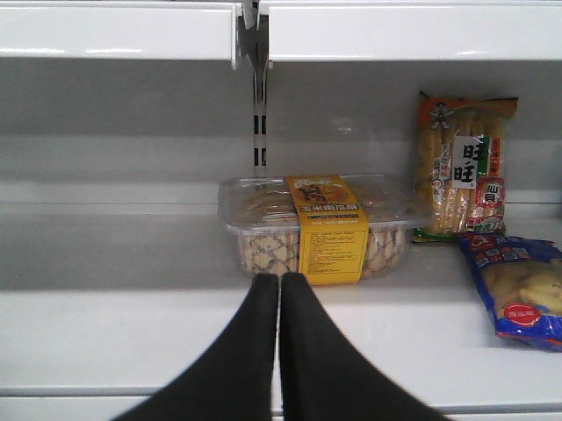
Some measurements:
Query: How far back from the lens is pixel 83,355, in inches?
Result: Approximately 16in.
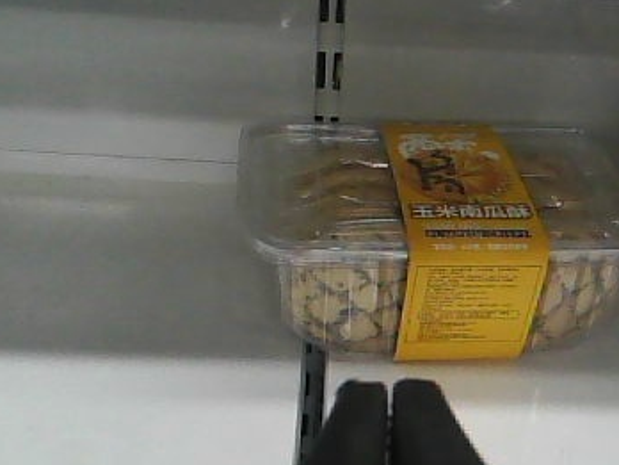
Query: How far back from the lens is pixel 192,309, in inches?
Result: Approximately 21in.
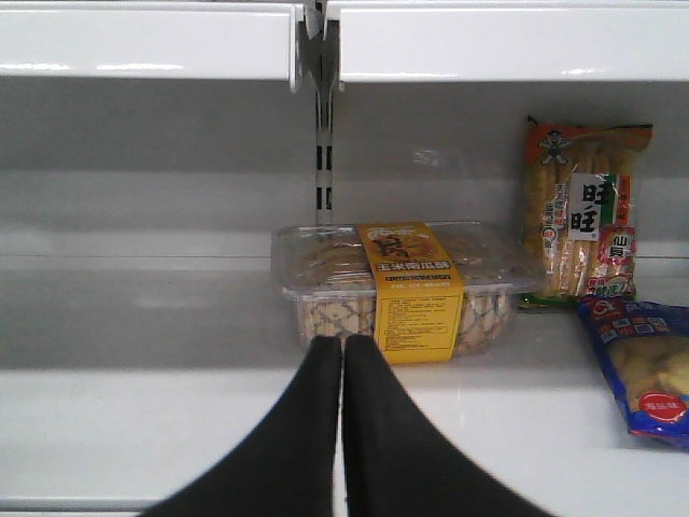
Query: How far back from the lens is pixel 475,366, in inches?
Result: Approximately 19in.
